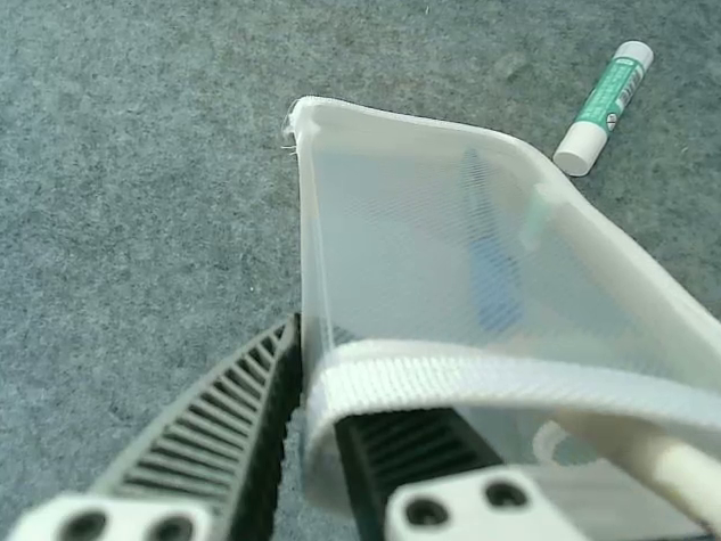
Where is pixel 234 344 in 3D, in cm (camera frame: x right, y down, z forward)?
(-5.7, 3.3, 23.0)

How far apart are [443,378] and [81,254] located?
200 millimetres

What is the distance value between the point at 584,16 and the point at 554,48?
2.6 cm

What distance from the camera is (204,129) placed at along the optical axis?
0.253 m

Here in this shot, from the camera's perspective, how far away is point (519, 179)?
238mm

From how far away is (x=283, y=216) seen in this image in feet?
0.801

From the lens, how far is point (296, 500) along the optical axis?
0.746 feet

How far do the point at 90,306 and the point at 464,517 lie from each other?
0.697 ft

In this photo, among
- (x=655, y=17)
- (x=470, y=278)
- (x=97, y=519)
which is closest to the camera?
(x=97, y=519)

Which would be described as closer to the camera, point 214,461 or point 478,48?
point 214,461

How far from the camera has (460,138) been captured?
24.2 cm

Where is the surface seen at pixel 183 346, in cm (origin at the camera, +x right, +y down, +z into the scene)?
(-7.9, 3.4, 23.0)

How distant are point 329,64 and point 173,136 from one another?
0.086 metres

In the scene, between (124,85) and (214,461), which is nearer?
(214,461)

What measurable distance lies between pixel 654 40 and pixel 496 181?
4.95 inches

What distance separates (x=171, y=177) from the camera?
247 mm

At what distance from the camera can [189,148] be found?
0.251 meters

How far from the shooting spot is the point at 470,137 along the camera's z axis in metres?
0.243

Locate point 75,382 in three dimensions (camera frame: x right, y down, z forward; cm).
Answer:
(-12.5, 4.9, 22.6)

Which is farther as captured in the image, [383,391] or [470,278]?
[470,278]

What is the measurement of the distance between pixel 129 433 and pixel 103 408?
0.053ft

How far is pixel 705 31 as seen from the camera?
0.273m

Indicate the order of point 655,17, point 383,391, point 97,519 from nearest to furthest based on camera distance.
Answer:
point 97,519 < point 383,391 < point 655,17
